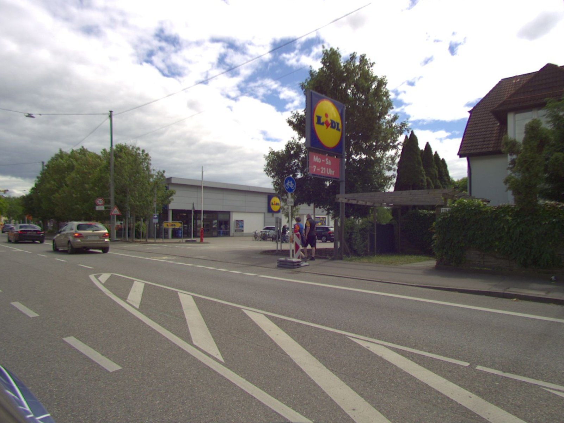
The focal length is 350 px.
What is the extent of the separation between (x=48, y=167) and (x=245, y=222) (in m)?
25.8

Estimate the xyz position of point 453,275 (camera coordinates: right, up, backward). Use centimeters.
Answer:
(488, -176, -984)

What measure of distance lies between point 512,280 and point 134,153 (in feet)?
91.3

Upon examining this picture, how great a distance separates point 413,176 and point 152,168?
20.2 m

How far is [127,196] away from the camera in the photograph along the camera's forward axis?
27.9 m

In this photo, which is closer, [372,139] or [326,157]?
[326,157]

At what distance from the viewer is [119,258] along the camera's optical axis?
15.2m

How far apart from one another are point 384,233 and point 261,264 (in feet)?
23.9

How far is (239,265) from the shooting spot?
12976 millimetres

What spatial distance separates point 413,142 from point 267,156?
26.4ft

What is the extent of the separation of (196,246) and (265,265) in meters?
11.7

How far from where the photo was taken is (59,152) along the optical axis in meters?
46.5

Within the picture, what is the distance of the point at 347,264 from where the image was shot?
12.3 m

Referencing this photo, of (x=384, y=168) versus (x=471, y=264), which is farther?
(x=384, y=168)

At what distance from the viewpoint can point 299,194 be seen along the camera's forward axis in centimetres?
1958

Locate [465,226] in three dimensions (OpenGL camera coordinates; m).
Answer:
(5.62, -0.43, -10.54)

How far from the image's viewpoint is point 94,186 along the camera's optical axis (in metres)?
32.7

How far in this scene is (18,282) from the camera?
8.54 meters

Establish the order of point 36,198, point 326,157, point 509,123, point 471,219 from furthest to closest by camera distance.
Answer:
point 36,198 → point 509,123 → point 326,157 → point 471,219

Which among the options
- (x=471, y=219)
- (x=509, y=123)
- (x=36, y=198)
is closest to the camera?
(x=471, y=219)

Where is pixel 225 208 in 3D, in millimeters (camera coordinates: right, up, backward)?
(-7296, 385, -46259)

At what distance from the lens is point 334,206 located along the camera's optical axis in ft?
61.2
